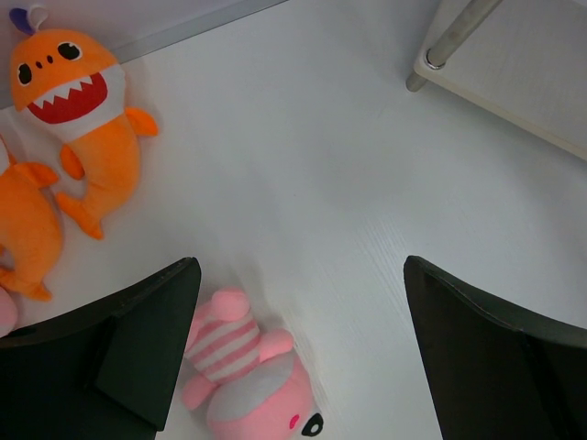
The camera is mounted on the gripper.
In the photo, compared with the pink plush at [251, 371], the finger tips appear higher.
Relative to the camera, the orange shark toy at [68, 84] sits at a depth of 0.364 m.
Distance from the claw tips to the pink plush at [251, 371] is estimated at 0.270 m.
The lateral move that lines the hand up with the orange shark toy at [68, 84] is 0.240 m left.
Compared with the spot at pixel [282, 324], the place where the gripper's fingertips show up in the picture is higher.
